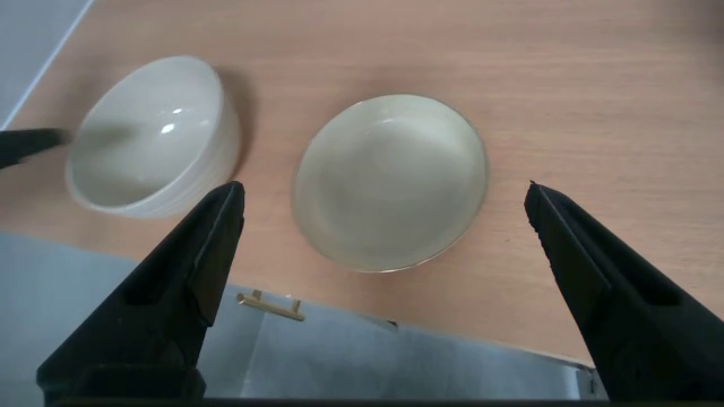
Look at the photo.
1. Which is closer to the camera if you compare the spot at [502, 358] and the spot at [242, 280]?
the spot at [242, 280]
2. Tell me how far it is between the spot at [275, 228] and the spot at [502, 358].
approximately 80.7 cm
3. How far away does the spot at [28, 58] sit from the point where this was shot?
approximately 48.7 cm
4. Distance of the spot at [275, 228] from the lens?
approximately 29.0 cm
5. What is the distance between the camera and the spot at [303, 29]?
approximately 40.5 cm
